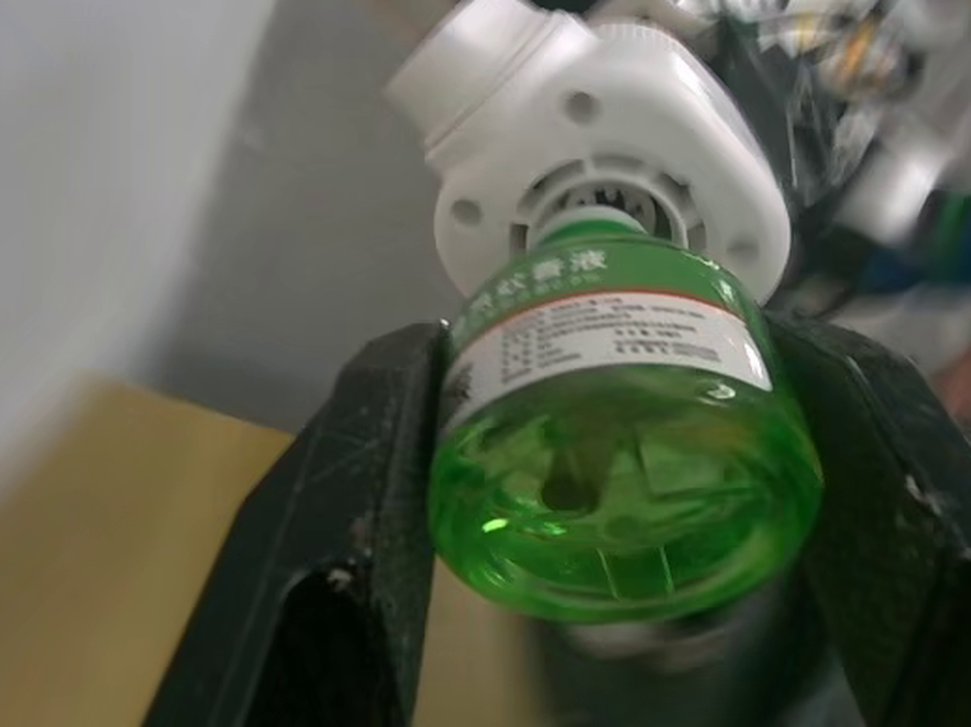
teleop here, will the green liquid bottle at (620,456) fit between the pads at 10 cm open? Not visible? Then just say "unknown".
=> yes
